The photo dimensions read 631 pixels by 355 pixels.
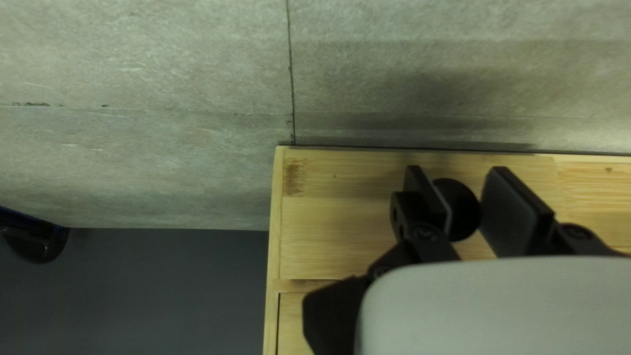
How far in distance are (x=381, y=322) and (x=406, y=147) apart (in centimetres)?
16.0

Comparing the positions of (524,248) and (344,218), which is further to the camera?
(344,218)

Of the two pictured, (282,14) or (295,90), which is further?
(295,90)

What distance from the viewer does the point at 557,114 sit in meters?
0.18

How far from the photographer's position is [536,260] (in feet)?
0.27

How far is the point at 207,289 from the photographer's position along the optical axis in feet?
1.52

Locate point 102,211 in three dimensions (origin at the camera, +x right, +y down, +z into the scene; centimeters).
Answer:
(-22.8, 3.6, 37.4)

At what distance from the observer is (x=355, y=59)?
14.1cm

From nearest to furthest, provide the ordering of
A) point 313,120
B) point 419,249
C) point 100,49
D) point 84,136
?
point 419,249, point 100,49, point 313,120, point 84,136

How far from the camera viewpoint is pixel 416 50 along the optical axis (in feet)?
0.45

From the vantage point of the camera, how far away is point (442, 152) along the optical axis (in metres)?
0.21

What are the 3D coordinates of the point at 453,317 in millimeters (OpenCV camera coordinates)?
(27, 27, 69)

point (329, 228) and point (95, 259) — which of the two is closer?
point (329, 228)

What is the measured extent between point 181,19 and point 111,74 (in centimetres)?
5.2

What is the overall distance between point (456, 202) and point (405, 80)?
0.197ft

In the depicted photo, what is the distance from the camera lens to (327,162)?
0.20 metres

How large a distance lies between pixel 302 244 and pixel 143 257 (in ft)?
1.21

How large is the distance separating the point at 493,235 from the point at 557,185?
99mm

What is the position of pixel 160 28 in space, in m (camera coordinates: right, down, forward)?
(-0.056, -0.053, 0.126)

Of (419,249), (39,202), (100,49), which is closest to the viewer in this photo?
(419,249)

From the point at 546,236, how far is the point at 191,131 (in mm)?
177

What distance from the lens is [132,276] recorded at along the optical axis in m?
0.47

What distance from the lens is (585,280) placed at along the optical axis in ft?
0.25
